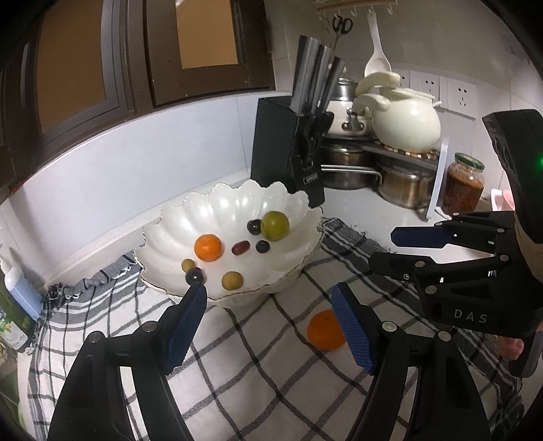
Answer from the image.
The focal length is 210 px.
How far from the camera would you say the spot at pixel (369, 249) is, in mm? 314
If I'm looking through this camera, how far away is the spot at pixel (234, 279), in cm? 26.1
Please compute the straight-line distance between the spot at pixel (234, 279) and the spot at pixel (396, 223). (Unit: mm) 326
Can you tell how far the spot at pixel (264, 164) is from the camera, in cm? 41.3
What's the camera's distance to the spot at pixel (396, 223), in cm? 36.3
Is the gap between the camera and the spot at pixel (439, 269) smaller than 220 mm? yep
